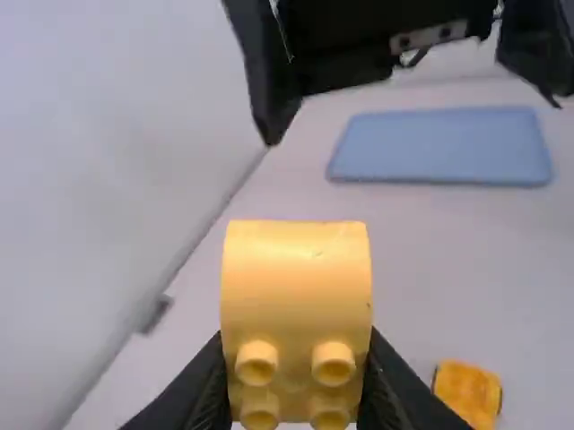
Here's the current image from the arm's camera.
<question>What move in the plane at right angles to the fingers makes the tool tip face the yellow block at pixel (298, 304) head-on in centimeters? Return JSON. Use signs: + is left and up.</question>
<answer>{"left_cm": 0.0, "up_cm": 2.5}</answer>
